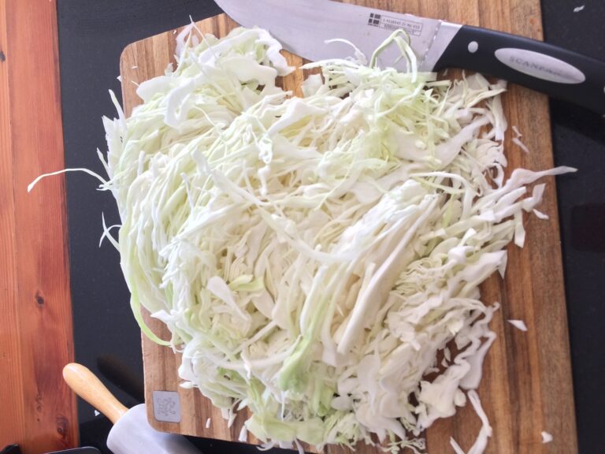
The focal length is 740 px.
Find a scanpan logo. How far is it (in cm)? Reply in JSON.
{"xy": [540, 65], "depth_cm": 38.0}
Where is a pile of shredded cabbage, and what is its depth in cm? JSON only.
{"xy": [317, 236], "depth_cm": 39.4}
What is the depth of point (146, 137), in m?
0.45
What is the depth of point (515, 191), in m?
0.39
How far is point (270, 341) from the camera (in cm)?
40.6
